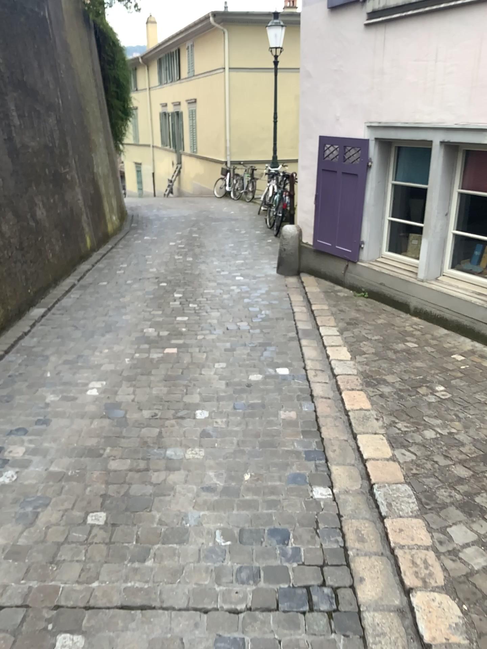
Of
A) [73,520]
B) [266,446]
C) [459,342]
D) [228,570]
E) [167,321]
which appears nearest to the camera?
[228,570]

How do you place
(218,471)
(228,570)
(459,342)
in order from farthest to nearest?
(459,342) → (218,471) → (228,570)

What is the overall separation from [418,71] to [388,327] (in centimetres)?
205

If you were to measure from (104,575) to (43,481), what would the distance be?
69cm

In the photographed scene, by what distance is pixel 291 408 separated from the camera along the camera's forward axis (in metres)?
3.16

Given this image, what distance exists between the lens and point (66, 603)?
181 cm

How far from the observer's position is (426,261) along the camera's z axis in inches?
184

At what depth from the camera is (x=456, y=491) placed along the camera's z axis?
7.75 feet

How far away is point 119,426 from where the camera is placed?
9.67 ft

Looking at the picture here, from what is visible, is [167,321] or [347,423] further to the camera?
[167,321]

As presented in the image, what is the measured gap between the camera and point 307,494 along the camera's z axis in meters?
2.38

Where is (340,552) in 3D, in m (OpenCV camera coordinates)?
(0.37, 0.89, 2.05)

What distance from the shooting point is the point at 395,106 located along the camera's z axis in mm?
4594

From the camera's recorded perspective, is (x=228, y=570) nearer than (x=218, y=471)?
Yes

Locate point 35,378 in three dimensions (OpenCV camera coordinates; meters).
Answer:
(-1.37, 0.40, 3.59)

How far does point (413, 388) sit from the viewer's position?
3357 millimetres

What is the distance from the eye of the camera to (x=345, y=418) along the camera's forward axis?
2984mm

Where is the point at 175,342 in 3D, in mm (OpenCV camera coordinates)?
(-517, 191, 4168)

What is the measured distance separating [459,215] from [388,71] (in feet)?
4.56

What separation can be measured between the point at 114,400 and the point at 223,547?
1.40m

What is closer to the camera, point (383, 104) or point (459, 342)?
point (459, 342)

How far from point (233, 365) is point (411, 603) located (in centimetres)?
214

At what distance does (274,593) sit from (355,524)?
498 millimetres
